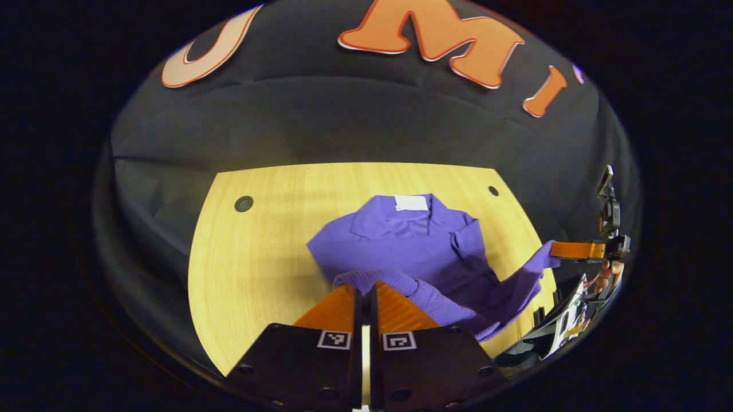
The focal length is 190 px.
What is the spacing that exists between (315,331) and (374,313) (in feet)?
0.14

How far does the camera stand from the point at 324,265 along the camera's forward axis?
0.37 meters

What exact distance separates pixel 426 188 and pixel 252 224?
1.742 ft

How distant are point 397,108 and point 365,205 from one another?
11.08 inches

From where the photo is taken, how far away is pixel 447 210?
1.623 ft

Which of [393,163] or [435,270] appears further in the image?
[393,163]

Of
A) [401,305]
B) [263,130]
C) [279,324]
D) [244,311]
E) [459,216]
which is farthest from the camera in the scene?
[459,216]

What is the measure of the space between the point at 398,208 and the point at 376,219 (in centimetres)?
7.6

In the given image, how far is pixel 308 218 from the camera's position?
1.459ft

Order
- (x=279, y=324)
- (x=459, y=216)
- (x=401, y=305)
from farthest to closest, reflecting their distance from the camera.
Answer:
1. (x=459, y=216)
2. (x=401, y=305)
3. (x=279, y=324)

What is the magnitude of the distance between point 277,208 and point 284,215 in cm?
3.7

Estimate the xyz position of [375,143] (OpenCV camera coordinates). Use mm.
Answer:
(26, -208, 475)

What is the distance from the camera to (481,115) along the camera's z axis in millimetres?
351

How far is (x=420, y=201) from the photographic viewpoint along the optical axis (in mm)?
504

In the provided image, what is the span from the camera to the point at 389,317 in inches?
3.58

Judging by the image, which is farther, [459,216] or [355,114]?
[459,216]

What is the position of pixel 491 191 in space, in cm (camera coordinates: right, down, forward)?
(50.9, -8.2, 61.6)

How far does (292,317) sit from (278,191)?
382 mm

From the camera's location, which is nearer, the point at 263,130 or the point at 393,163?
the point at 263,130

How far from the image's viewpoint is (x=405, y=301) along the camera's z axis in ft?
0.36

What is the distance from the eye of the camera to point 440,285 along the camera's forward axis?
0.36m

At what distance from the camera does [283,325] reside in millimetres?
70

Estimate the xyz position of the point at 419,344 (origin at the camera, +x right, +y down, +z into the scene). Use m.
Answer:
(0.024, 0.070, 0.059)
